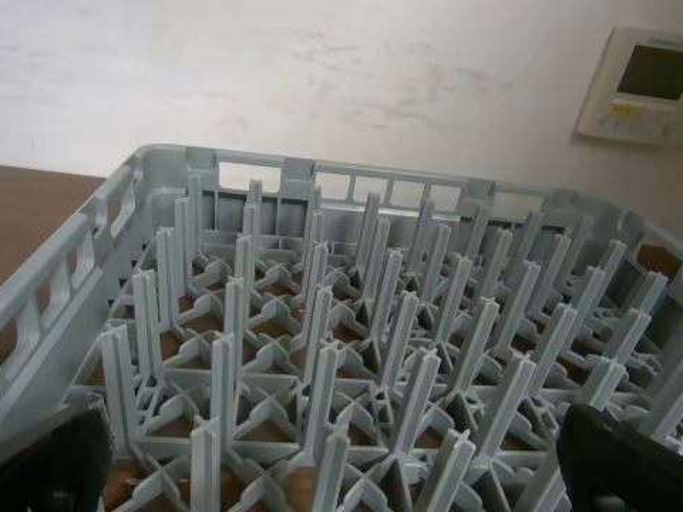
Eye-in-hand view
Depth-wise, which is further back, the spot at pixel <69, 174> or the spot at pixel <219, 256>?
the spot at pixel <69, 174>

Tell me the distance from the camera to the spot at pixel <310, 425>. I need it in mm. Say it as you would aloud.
two hundred sixty-four millimetres

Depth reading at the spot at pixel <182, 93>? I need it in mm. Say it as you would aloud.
five hundred fifty-four millimetres

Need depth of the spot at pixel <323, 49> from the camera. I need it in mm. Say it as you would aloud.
five hundred forty millimetres

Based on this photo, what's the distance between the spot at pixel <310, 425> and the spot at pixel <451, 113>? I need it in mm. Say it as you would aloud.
four hundred fifty millimetres

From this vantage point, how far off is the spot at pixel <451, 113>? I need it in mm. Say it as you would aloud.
five hundred eighty-three millimetres

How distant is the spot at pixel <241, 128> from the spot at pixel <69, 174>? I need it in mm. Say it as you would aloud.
two hundred thirty-eight millimetres

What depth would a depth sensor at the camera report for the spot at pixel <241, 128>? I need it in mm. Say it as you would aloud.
five hundred seventy-eight millimetres

